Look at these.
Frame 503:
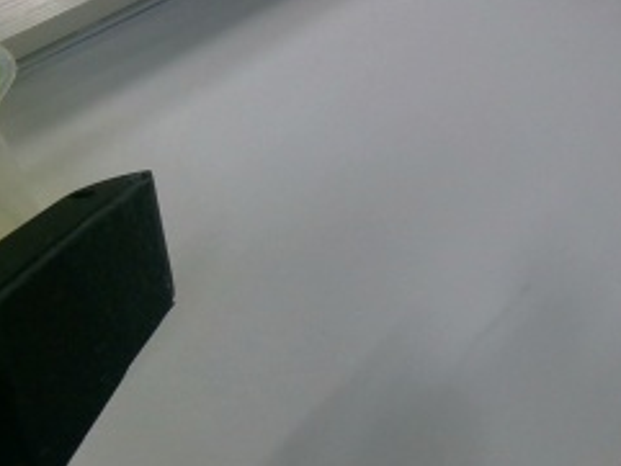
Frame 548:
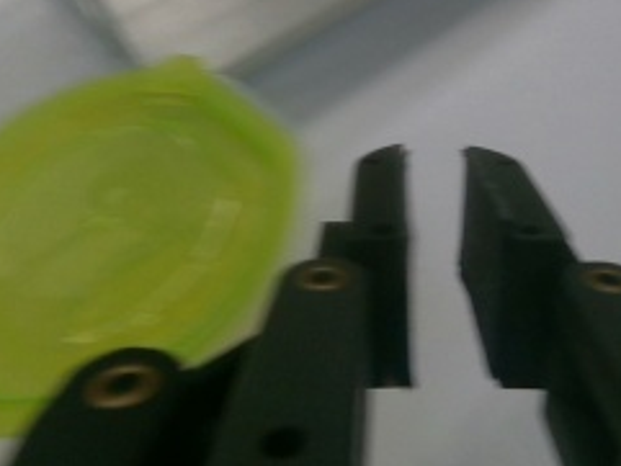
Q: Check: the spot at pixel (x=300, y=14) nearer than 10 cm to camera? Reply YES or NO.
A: NO
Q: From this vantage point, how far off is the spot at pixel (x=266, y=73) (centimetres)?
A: 26.2 cm
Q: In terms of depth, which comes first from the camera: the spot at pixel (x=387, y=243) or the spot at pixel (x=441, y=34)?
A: the spot at pixel (x=387, y=243)
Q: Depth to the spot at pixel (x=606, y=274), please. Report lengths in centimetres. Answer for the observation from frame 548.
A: 7.3 cm
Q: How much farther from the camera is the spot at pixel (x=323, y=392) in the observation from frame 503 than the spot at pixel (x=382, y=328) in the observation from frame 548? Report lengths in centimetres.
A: 5.7 cm
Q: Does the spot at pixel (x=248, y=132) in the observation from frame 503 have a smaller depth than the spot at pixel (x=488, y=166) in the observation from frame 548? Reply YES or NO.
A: NO
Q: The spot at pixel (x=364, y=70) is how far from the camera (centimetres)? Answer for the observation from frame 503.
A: 21.6 cm
